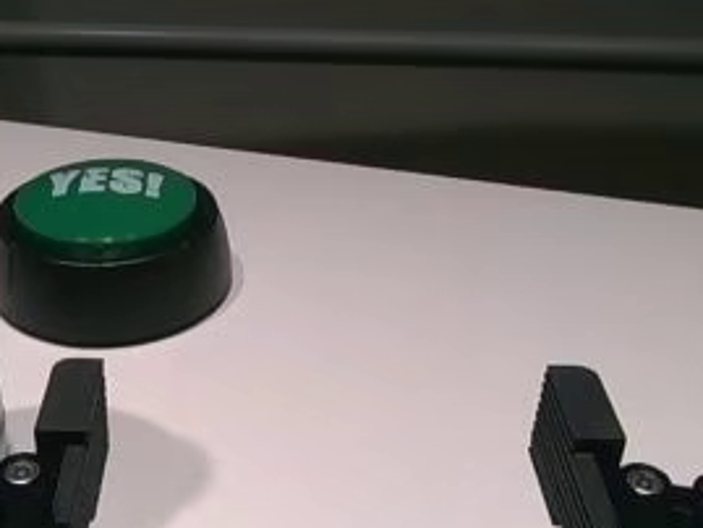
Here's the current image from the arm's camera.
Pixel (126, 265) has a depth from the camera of 33 centimetres.
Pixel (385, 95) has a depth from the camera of 86 centimetres.
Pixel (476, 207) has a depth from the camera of 44 centimetres.
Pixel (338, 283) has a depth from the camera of 39 centimetres.
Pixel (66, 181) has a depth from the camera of 37 centimetres.
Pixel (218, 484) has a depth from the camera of 30 centimetres.
